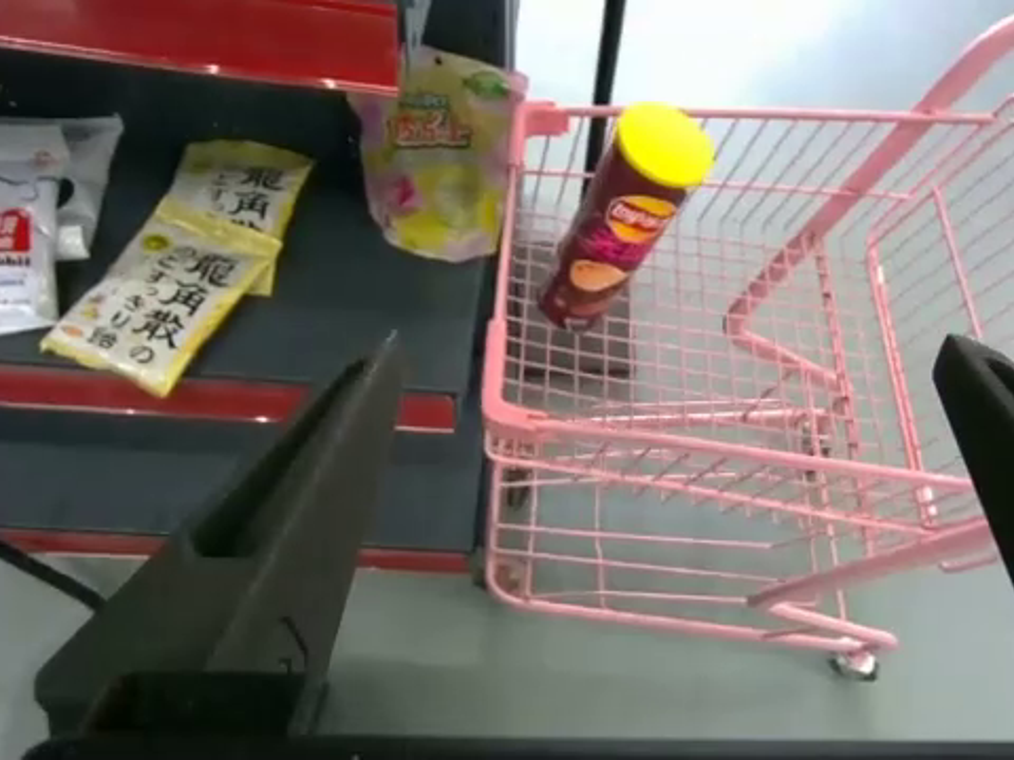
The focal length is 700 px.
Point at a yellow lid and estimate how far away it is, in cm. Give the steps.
Pixel: (666, 146)
Opposite edges: (617, 121), (710, 168)
Size in the image = sqrt((710 - 617)**2 + (168 - 121)**2) = 104 px
True size ~ 6.9 cm
Depth = focal length * true size / size in the image = 700 * 6.9 / 104 = 46.4 cm
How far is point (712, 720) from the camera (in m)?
1.076
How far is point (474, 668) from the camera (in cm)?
105.1
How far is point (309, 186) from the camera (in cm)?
77.2
